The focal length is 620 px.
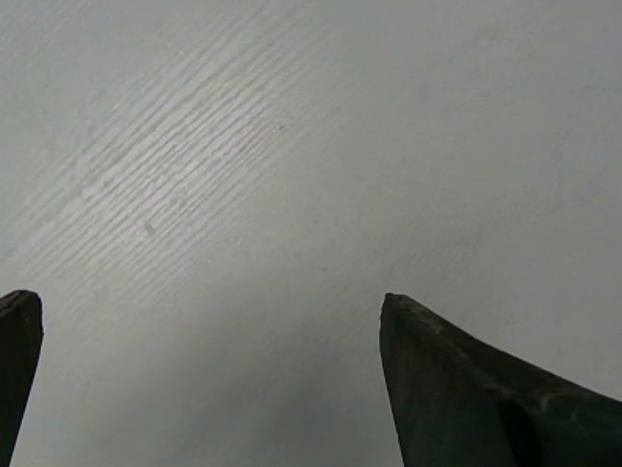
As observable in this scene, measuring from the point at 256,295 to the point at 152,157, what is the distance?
0.093m

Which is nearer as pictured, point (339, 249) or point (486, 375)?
point (486, 375)

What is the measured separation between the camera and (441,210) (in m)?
0.348

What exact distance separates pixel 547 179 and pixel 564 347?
0.093 m

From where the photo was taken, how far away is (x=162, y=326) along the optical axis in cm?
32.3

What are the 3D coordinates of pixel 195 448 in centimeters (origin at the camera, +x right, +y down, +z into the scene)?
(-6.2, 11.6, 32.3)

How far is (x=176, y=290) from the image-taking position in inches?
12.78

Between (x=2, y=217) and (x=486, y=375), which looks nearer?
(x=486, y=375)

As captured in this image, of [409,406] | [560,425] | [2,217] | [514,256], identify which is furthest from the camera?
[514,256]

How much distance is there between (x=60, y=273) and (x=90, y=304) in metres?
0.023

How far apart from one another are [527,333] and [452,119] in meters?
0.124

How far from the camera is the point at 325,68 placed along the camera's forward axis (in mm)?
341

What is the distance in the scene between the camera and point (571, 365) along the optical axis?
1.171ft

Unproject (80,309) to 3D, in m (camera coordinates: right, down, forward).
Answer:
(-0.123, 0.041, 0.316)

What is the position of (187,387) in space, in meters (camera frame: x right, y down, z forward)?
(-0.067, 0.083, 0.324)

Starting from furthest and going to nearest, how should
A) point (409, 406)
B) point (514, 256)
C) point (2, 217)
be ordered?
point (514, 256) > point (2, 217) > point (409, 406)

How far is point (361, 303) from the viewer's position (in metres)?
0.340

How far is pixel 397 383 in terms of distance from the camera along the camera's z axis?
13.6 cm

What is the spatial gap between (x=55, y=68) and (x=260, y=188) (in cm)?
12.9

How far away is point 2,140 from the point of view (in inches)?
12.29

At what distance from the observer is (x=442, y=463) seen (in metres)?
0.108

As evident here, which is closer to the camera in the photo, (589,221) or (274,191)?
(274,191)

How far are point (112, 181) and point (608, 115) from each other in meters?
0.277
